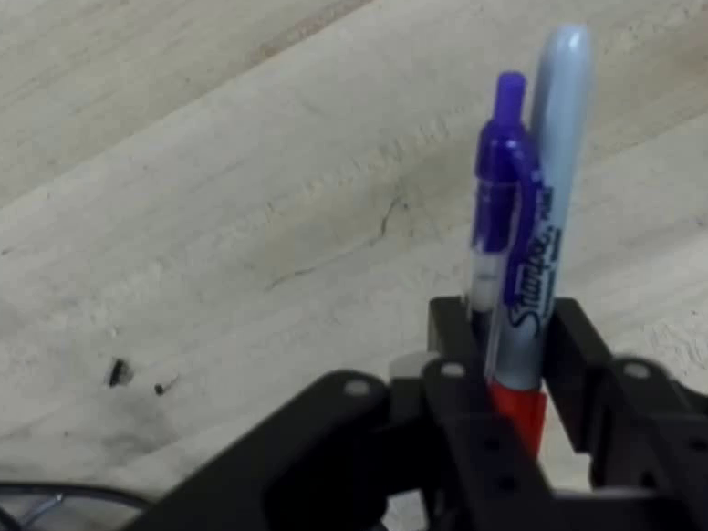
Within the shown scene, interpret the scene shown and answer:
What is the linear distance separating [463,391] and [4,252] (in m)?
0.213

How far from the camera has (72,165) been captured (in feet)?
0.798

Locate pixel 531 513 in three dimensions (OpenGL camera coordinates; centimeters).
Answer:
(2.2, -3.0, -8.1)

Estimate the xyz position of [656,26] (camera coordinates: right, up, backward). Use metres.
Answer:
(0.101, 0.080, -0.221)

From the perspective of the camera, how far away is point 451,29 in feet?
0.720

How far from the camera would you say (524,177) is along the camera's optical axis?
0.452 feet

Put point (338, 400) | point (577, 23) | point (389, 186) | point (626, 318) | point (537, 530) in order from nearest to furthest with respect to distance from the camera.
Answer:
point (537, 530)
point (338, 400)
point (577, 23)
point (389, 186)
point (626, 318)

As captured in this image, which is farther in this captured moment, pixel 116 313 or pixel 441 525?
pixel 116 313

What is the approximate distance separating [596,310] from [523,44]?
12.9 centimetres

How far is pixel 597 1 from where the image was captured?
0.708 ft

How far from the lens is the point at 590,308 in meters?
0.293

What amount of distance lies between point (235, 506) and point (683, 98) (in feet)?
0.719

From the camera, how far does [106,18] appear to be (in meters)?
0.214

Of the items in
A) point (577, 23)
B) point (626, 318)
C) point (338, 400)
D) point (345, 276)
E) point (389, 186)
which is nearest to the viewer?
point (338, 400)

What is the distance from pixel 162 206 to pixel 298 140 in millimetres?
58

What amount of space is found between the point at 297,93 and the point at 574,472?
256mm

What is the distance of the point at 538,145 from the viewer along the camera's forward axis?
0.454 ft

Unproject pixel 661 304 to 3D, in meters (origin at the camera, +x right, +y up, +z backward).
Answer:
(0.138, -0.017, -0.294)

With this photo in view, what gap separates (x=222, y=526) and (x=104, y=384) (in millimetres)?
241

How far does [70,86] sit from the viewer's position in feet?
0.744

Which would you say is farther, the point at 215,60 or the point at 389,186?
the point at 389,186

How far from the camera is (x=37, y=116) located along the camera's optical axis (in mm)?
232
